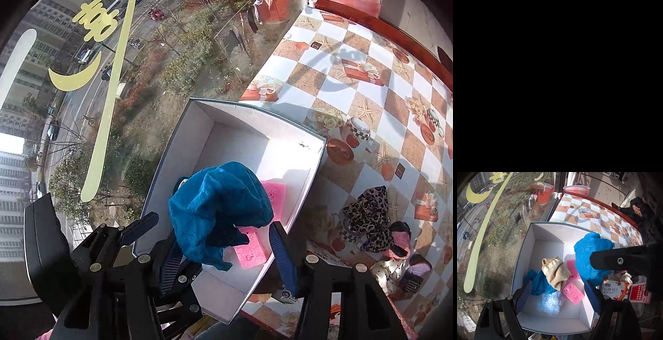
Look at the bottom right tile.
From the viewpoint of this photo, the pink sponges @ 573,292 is 23 cm away.
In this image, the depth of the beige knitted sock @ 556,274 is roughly 18 cm.
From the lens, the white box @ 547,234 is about 26 cm away.
